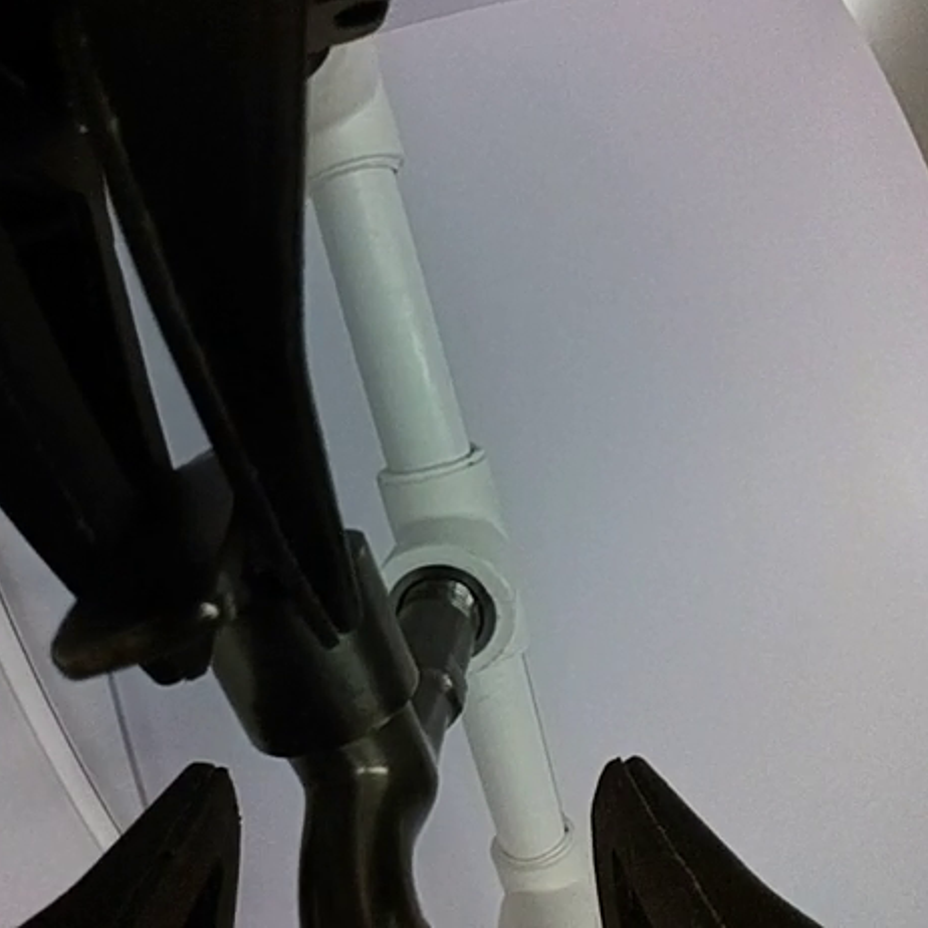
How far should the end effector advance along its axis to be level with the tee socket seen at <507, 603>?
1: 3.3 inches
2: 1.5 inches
1: 3.3 inches
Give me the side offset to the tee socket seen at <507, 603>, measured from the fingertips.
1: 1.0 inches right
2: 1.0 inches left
1: 1.0 inches right
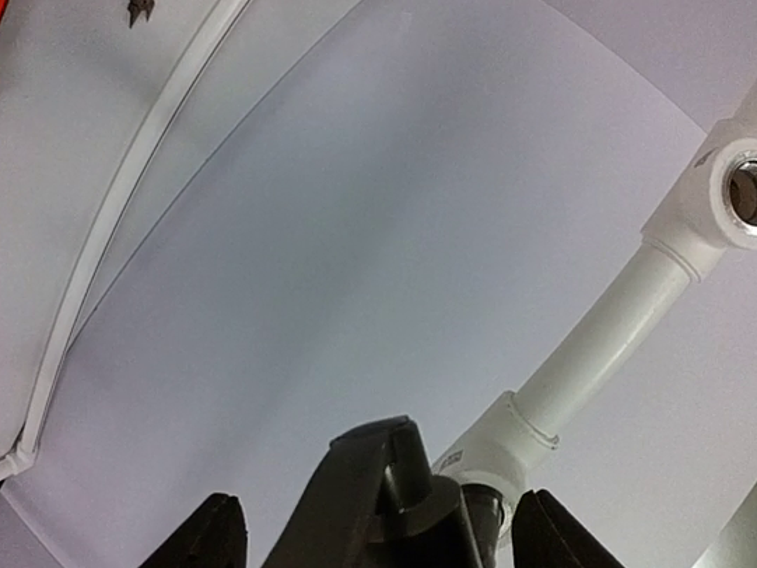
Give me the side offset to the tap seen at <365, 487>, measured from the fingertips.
0.1 inches left
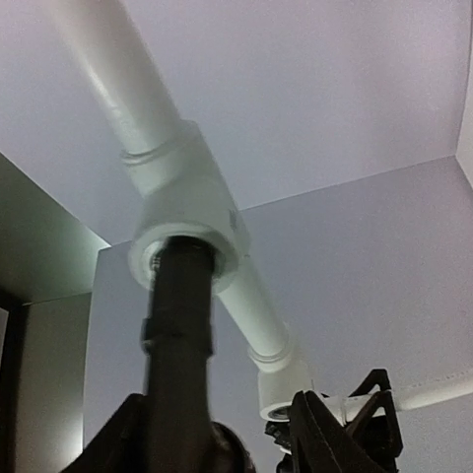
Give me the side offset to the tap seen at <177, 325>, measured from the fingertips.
0.4 inches left
